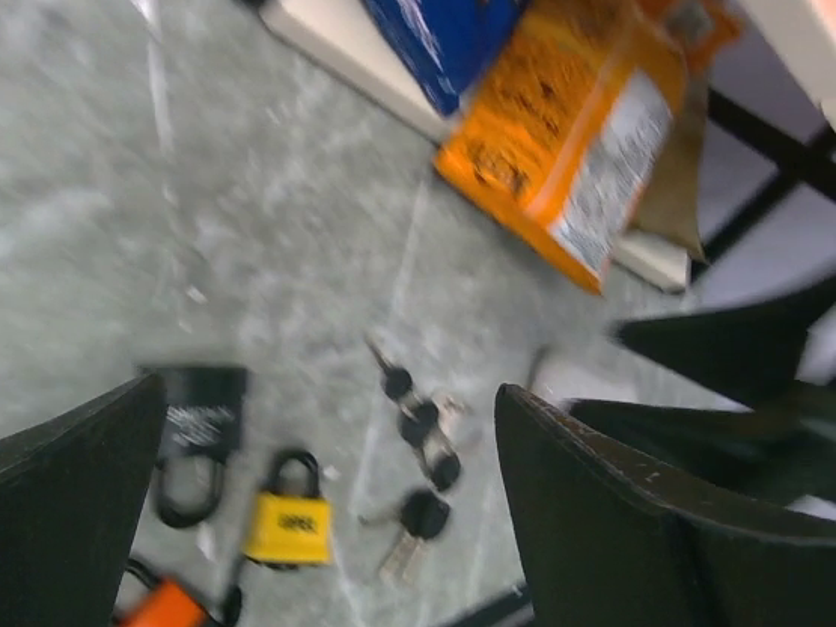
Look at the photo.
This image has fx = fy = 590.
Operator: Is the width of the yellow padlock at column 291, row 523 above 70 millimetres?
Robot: No.
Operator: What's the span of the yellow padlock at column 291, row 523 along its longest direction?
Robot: 64 millimetres.
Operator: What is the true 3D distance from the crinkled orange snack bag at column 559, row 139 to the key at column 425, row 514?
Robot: 277 millimetres.
